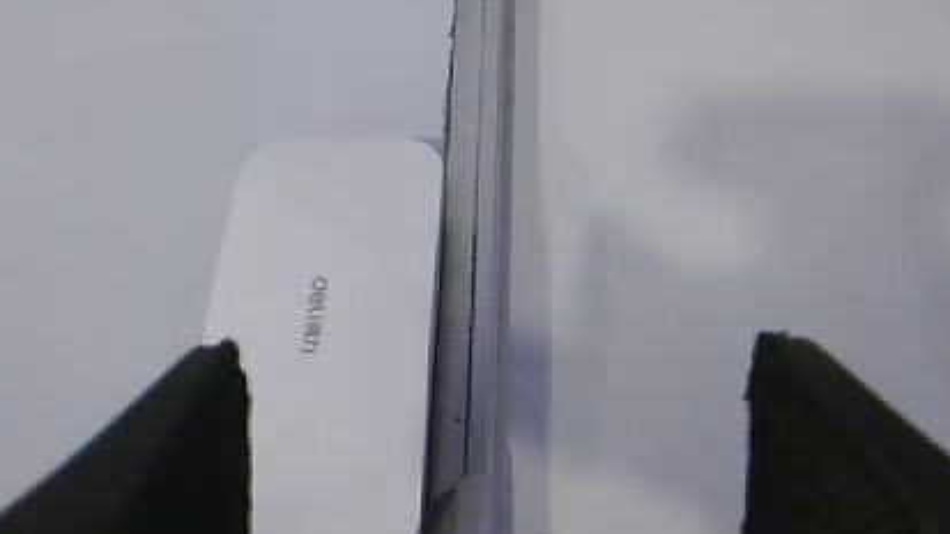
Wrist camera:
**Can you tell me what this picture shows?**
A white, rounded object with small grey lettering lies beside a long, narrow strip running between two pale surfaces, with dark gripper fingers at the lower left and right.

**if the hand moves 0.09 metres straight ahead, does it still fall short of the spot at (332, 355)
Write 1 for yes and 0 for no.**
1

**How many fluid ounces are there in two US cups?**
16 fluid ounces

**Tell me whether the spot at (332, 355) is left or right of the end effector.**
Left.

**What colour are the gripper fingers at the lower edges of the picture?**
Black or very dark

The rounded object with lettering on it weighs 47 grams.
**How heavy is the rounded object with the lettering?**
It weighs 47 grams.

